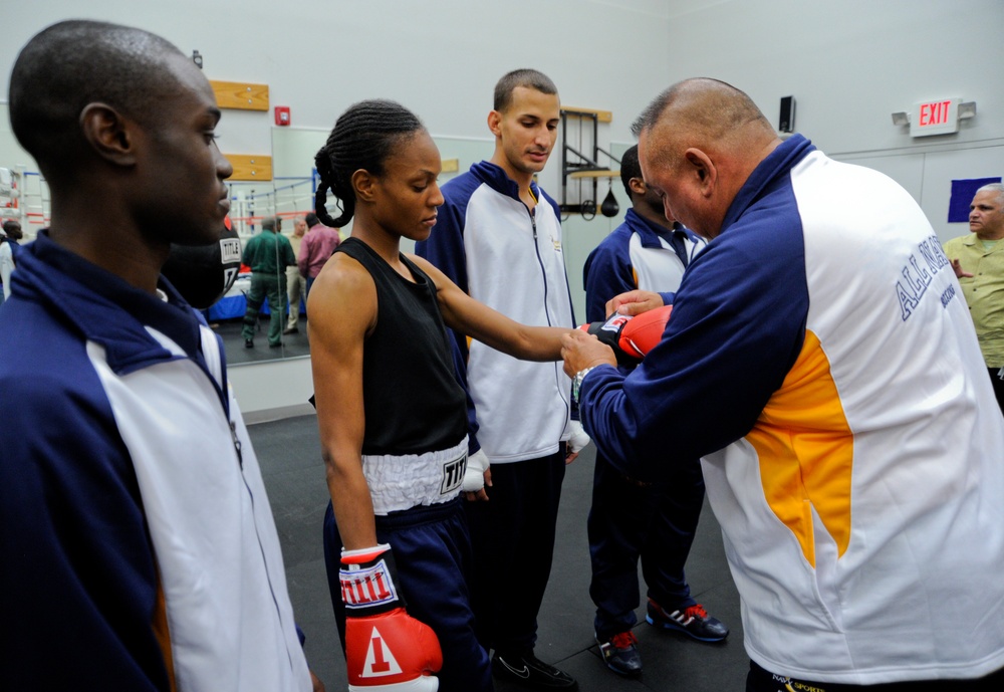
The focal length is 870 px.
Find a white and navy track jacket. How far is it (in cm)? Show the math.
Position in the image: (512, 288)
Edge pixels: (485, 162), (530, 457)
Size in the image = √((530 - 485)² + (457 - 162)²) = 298 px
Actual size ≈ 84.8 cm
Depth = focal length × actual size / size in the image = 870 × 84.8 / 298 = 247.6 cm
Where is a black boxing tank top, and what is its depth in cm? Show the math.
Position in the image: (407, 365)
Edge pixels: (368, 246), (421, 451)
Size in the image = √((421 - 368)² + (451 - 246)²) = 212 px
Actual size ≈ 42.8 cm
Depth = focal length × actual size / size in the image = 870 × 42.8 / 212 = 175.6 cm
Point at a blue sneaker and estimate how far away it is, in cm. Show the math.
Position in the image: (688, 622)
Edge pixels: (649, 612), (728, 633)
Size in the image = √((728 - 649)² + (633 - 612)²) = 82 px
Actual size ≈ 26.9 cm
Depth = focal length × actual size / size in the image = 870 × 26.9 / 82 = 285.4 cm
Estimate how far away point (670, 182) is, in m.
1.708
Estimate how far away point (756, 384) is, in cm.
150.7
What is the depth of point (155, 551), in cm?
113.2
